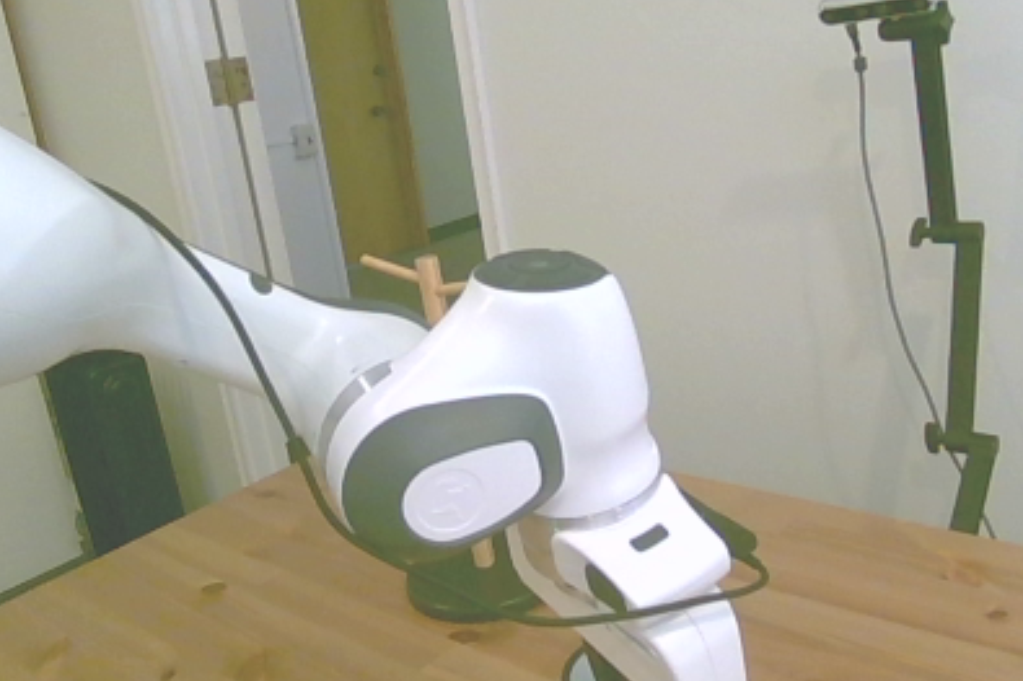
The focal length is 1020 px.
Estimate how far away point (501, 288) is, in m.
0.497
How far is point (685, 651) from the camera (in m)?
0.517
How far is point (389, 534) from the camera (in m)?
0.480
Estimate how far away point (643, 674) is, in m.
0.567
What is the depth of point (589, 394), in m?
0.509
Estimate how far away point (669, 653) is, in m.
0.514
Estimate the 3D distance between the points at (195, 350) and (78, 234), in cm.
13.8
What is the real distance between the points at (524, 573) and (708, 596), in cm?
17.5
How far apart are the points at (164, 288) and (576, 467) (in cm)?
22.4
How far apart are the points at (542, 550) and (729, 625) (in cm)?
10.5
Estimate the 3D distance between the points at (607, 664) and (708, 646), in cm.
13.0
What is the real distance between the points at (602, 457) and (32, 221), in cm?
28.4
